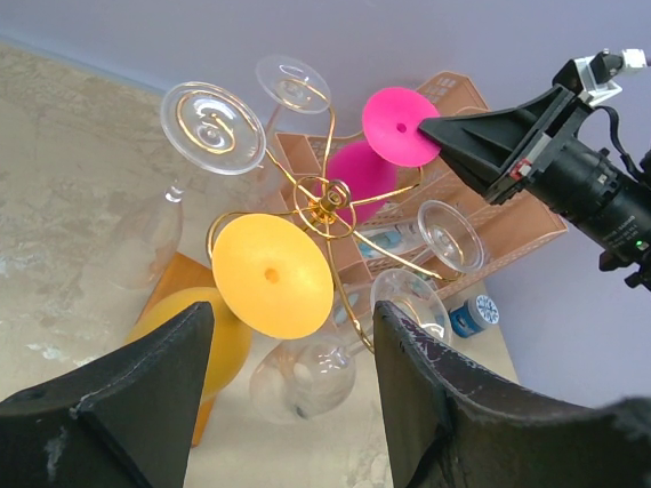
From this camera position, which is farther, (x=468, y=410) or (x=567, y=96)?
(x=567, y=96)

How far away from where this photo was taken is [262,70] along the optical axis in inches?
13.91

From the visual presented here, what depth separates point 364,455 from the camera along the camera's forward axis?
2.025 feet

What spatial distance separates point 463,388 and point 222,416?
513mm

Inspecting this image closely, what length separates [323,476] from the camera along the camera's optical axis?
56.9 cm

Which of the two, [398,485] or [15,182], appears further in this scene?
[15,182]

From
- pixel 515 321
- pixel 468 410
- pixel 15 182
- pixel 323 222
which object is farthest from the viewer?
pixel 515 321

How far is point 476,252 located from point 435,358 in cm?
29.8

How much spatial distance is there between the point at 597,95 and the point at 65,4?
0.686 metres

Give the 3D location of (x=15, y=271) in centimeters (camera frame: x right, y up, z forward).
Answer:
(-34.6, -3.1, 48.4)

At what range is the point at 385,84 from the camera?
83.2cm

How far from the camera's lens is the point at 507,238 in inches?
30.05

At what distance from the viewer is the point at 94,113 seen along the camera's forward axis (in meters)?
0.643

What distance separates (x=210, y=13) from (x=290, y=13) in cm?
12.2

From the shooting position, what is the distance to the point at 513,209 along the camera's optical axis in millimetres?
753

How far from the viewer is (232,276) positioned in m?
0.227

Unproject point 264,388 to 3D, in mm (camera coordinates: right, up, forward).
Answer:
(-51, -118, 367)

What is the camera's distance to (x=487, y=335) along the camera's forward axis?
2.990 feet

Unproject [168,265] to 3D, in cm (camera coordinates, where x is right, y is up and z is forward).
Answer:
(-19.9, -2.8, 56.0)

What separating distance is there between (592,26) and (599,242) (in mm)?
616

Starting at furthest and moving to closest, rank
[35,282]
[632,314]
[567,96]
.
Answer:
[632,314], [35,282], [567,96]

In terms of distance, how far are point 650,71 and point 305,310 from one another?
930 millimetres

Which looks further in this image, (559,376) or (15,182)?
(559,376)
